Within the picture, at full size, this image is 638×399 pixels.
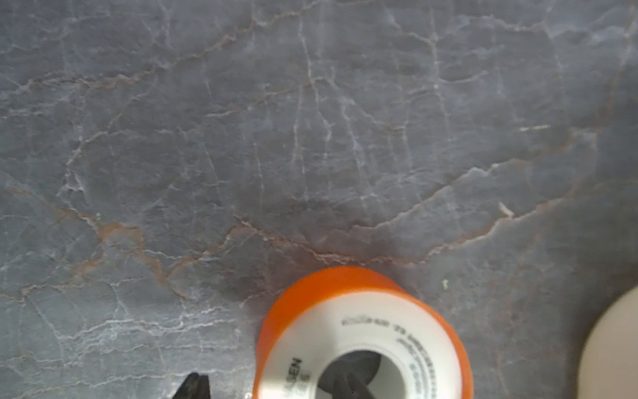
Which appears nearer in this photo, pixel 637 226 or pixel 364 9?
pixel 364 9

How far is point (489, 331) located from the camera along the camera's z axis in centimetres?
13.6

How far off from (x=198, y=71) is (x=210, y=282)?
0.238ft

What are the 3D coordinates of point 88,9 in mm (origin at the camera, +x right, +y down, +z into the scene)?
(-79, -61, 96)

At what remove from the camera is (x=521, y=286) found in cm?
13.7

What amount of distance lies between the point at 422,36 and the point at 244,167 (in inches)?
3.06

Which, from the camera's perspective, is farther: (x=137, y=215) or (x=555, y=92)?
(x=555, y=92)

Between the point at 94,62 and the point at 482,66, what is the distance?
5.46 inches

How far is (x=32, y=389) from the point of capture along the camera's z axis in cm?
10.3

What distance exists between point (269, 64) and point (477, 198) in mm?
91

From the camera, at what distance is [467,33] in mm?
123

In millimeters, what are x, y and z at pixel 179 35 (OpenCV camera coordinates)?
(-49, -54, 103)

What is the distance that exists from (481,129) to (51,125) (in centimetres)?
15.7

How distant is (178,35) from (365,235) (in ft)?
0.314

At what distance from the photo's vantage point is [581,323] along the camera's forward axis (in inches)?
5.65

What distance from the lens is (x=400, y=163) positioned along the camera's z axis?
0.123 metres

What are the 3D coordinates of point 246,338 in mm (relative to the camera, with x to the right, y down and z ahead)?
(-29, 51, 117)

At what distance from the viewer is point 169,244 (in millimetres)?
108

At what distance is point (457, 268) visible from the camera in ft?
0.429

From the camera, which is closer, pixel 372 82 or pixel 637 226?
pixel 372 82

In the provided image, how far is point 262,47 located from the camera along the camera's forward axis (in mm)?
109
